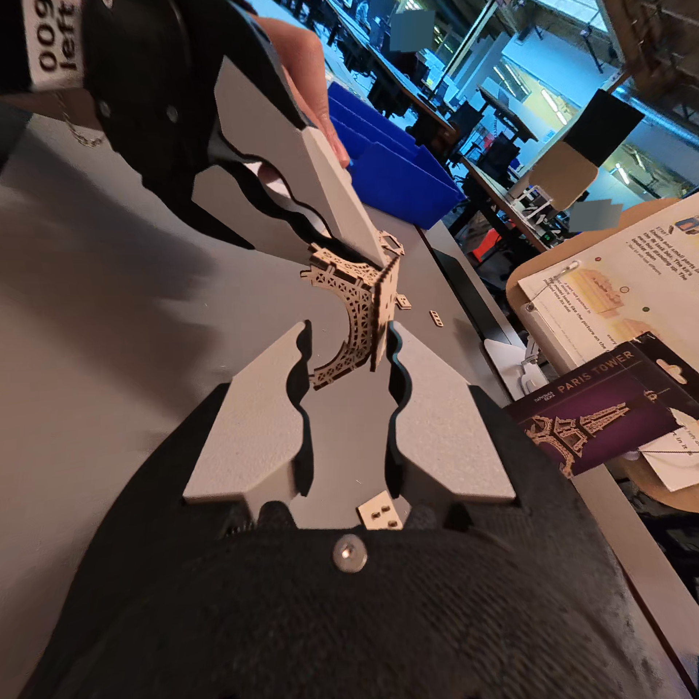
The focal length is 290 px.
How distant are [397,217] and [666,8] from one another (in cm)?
702.4

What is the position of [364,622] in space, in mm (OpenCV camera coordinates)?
(2, 40, 42)

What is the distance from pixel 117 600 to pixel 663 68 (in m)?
8.535

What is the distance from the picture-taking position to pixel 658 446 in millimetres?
307

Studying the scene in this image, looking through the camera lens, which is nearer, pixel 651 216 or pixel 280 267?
pixel 280 267

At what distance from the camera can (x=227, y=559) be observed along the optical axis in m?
0.049

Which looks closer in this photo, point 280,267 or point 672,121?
point 280,267

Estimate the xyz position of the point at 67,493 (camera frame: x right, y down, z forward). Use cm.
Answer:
(-13.6, 6.9, 14.1)

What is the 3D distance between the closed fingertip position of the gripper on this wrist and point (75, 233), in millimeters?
223

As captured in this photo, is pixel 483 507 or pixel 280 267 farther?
pixel 280 267

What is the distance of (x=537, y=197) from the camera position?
1.795m

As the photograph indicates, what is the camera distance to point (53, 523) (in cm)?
13.4

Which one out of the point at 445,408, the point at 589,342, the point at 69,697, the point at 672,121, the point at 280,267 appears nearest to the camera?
the point at 69,697

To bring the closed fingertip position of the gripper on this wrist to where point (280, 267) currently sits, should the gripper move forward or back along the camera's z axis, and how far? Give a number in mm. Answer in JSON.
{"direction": "forward", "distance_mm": 173}

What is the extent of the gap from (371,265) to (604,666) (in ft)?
0.440

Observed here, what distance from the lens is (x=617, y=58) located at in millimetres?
4902

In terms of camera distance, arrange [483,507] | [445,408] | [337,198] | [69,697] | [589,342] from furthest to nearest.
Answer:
[589,342]
[337,198]
[445,408]
[483,507]
[69,697]

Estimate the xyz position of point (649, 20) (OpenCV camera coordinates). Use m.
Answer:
(4.547, -4.983, 4.442)

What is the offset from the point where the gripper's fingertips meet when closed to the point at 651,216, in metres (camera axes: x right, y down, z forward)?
(0.392, -0.158, 0.228)

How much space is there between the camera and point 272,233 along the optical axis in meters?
0.143

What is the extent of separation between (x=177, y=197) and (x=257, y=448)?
0.148 metres

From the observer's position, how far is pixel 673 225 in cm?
36.7

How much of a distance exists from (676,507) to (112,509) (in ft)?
1.532

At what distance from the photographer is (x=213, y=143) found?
5.55 inches

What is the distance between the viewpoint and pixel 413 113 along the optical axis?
3.591 metres

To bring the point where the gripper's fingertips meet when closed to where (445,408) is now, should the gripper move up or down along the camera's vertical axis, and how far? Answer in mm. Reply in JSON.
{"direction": "down", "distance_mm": 31}

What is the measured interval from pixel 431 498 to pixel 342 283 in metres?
0.088
